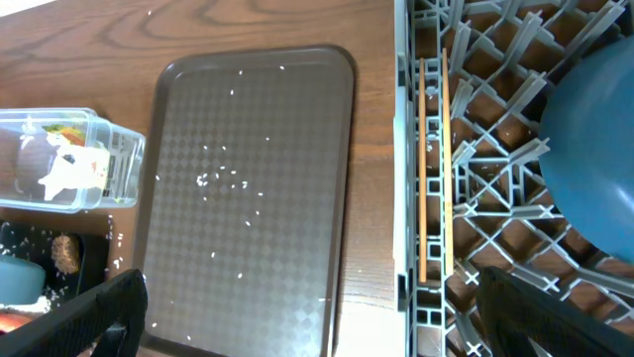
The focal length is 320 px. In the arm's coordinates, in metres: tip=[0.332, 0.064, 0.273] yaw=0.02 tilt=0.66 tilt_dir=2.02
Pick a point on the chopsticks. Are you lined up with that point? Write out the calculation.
Chopsticks: pixel (447, 169)
Spot straight below the gripper: (393, 246)
Gap right in the picture ≈ 0.059 m
Gap up in the picture ≈ 0.079 m
Picture right, in the arm's axes = (cos(yaw), sin(yaw)) = (cos(0.02), sin(0.02)) = (1.000, 0.020)
Picture up, in the arm's axes = (-sin(yaw), cos(yaw)) = (-0.020, 1.000)
Move = gap right × picture right + gap up × picture up = 0.059 × (1.000, 0.020) + 0.079 × (-0.020, 1.000) = (0.057, 0.080) m
Target = tip + move = (0.332, 0.064) + (0.057, 0.080) = (0.389, 0.144) m
Distance to move = √(0.057² + 0.080²) = 0.098 m
Lined up (within 0.02 m)? 0.098 ≥ 0.02, so no
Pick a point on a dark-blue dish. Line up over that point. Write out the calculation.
Dark-blue dish: pixel (593, 149)
Spot straight below the gripper: (393, 246)
Gap right in the picture ≈ 0.154 m
Gap up in the picture ≈ 0.076 m
Picture right, in the arm's axes = (cos(yaw), sin(yaw)) = (cos(0.02), sin(0.02)) = (1.000, 0.020)
Picture up, in the arm's axes = (-sin(yaw), cos(yaw)) = (-0.020, 1.000)
Move = gap right × picture right + gap up × picture up = 0.154 × (1.000, 0.020) + 0.076 × (-0.020, 1.000) = (0.152, 0.079) m
Target = tip + move = (0.332, 0.064) + (0.152, 0.079) = (0.484, 0.143) m
Distance to move = √(0.152² + 0.079²) = 0.171 m
Lined up to begin with (within 0.02 m)? 0.171 ≥ 0.02, so no
